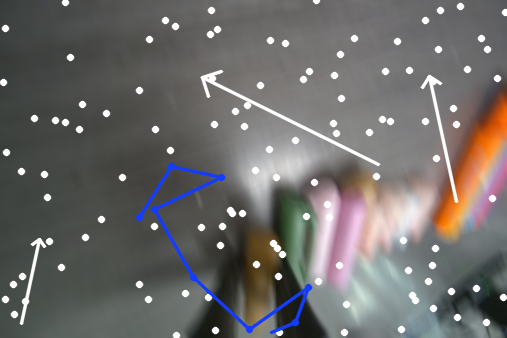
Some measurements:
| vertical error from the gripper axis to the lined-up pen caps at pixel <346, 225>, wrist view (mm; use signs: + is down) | -21 |
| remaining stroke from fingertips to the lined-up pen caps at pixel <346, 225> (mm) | 7 |
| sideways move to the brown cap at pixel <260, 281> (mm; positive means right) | 3 |
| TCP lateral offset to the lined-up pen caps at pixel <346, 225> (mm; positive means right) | 45 |
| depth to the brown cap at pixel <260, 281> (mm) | 84 |
